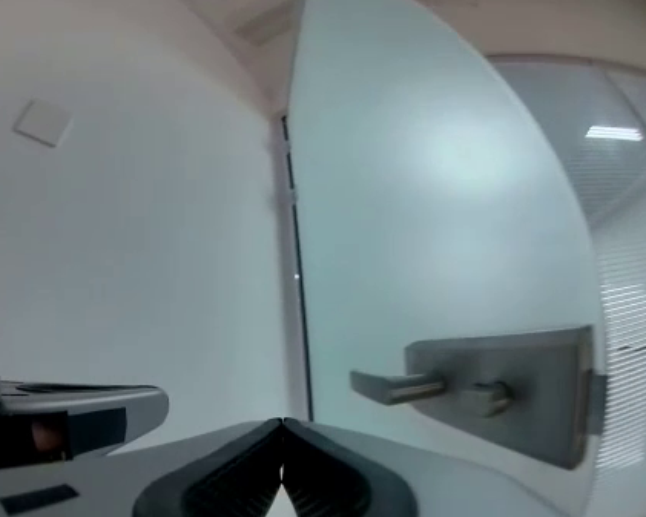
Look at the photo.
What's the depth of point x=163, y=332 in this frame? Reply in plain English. The distance between the lens and point x=163, y=332 is 367 millimetres.
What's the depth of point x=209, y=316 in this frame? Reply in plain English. The distance between the lens and point x=209, y=316 is 497 millimetres.
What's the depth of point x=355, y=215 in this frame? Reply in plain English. The distance between the lens and point x=355, y=215 is 993 millimetres.
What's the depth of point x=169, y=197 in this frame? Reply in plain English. The distance between the lens and point x=169, y=197 is 462 millimetres.
